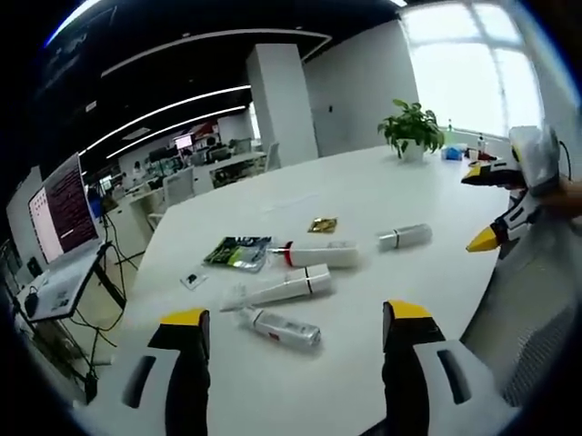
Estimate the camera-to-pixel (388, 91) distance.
198.0 cm
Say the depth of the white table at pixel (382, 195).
56.7 cm
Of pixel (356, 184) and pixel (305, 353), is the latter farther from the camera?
No
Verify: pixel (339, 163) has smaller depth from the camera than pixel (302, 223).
No
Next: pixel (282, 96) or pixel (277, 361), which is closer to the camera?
Pixel (277, 361)
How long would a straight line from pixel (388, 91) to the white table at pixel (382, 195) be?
239.1 cm
